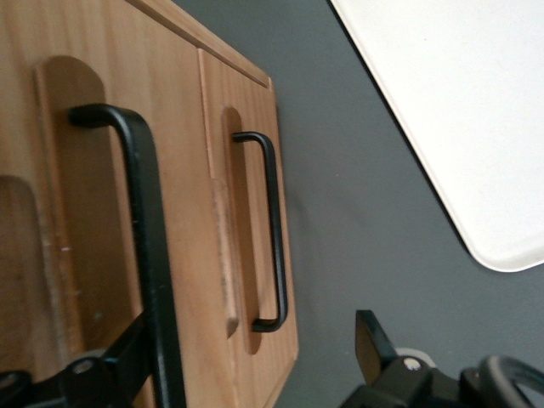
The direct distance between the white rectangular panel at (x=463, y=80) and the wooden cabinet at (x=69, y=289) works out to 37.4 cm.
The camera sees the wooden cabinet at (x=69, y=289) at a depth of 12.3 cm.
